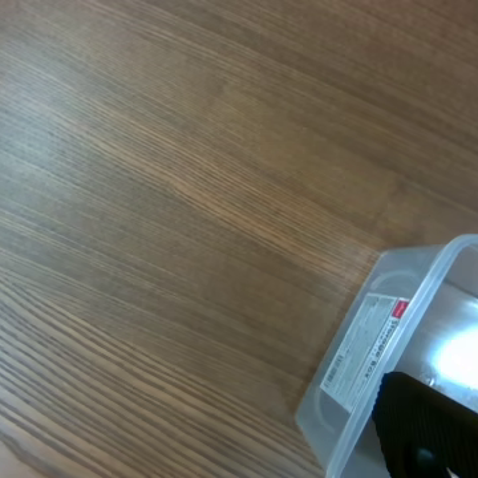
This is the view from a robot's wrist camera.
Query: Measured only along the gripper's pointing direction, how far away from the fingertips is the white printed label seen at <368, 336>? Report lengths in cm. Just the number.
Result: 16.9
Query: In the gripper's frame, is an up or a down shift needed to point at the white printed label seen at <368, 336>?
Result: down
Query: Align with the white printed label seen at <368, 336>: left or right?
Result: right
